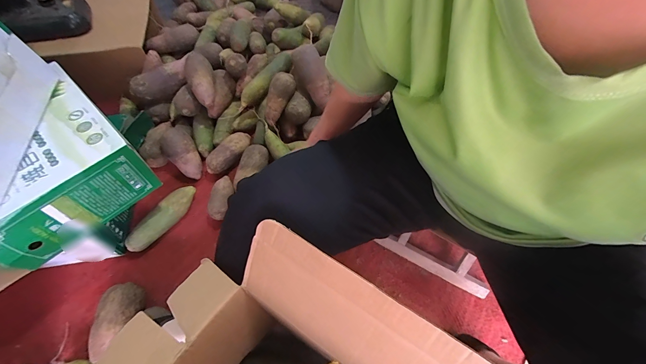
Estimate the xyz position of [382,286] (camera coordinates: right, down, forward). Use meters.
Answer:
(0.135, 0.239, 0.642)

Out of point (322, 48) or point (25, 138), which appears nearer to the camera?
point (25, 138)

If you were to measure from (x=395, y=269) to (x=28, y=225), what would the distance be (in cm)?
70.0

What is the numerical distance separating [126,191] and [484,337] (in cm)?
78.8

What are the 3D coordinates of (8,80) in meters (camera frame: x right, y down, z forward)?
(-0.561, -0.181, 0.503)

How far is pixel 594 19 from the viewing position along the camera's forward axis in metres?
0.15

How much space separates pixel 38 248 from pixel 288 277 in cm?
52.6

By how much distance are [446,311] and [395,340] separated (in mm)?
483

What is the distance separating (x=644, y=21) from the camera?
0.14 metres

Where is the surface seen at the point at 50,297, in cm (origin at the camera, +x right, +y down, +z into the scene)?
(-57.1, 24.1, 59.0)

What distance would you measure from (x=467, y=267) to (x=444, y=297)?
3.40 inches

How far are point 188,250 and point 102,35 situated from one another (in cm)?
80.6

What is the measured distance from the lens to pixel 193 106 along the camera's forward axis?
2.692ft

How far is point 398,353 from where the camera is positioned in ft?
0.70

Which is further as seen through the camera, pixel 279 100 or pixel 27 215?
pixel 279 100

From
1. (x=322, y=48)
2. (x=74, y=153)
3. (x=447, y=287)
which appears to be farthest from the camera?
(x=322, y=48)

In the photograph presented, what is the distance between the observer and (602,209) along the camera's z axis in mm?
211

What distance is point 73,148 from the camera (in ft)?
1.68

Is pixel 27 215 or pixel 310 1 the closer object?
pixel 27 215

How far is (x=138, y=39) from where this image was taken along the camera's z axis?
1078 millimetres

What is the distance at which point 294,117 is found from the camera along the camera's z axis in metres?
0.82

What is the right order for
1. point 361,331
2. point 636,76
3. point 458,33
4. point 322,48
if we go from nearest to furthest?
point 636,76 → point 458,33 → point 361,331 → point 322,48

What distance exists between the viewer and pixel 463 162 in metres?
0.25
